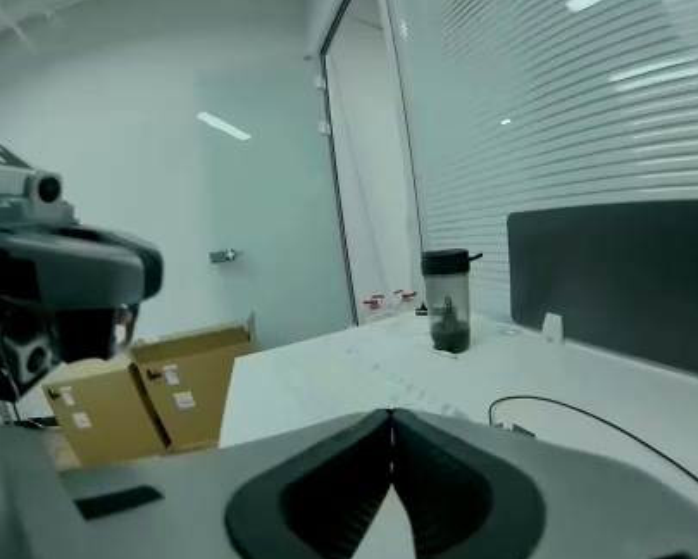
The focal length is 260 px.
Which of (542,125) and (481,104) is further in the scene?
(481,104)

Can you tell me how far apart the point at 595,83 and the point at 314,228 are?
1697 millimetres

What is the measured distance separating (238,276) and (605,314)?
1.88 m

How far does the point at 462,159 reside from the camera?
1.944ft

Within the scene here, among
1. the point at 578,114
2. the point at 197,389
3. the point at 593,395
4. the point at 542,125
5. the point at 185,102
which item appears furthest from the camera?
the point at 185,102

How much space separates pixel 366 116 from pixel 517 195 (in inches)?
60.04

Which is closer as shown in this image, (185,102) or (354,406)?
(354,406)

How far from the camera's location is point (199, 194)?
1643 mm

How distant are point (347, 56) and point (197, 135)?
3.874 feet

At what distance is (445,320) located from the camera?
470 mm

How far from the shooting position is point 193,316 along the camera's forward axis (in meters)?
1.72

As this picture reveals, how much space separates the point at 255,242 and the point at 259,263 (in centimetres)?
14.3

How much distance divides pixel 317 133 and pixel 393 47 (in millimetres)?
1099

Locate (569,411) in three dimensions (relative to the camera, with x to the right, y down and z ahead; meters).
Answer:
(0.275, 0.170, 0.237)

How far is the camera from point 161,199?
158.4 centimetres

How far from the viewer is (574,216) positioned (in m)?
0.34

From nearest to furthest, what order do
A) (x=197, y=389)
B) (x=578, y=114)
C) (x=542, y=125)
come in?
(x=578, y=114)
(x=542, y=125)
(x=197, y=389)

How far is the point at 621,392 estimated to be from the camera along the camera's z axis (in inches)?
8.73

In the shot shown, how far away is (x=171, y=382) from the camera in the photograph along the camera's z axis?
1.27 m

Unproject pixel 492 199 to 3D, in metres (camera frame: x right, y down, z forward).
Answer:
(0.327, -0.190, 0.532)

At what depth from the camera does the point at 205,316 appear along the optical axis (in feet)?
5.71

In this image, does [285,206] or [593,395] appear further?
[285,206]

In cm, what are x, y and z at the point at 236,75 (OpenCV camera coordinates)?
(-86.1, -147.7, 158.4)
